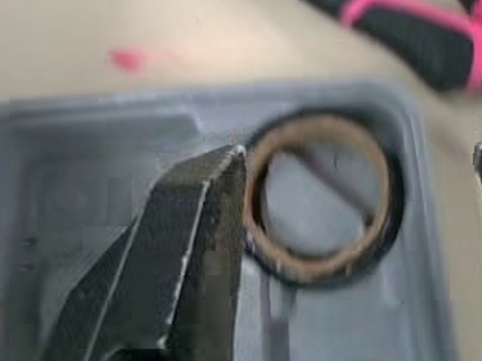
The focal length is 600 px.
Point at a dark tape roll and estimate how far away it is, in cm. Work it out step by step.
Location: (331, 269)
Edges: (323, 113), (323, 286)
Apparent size = 286 − 113 = 173 px
Physical size ≈ 4.3 cm
Depth = focal length × physical size ÷ apparent size = 600 × 4.3 ÷ 173 = 14.9 cm
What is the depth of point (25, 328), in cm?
14.1
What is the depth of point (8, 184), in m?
0.153
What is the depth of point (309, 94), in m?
0.154
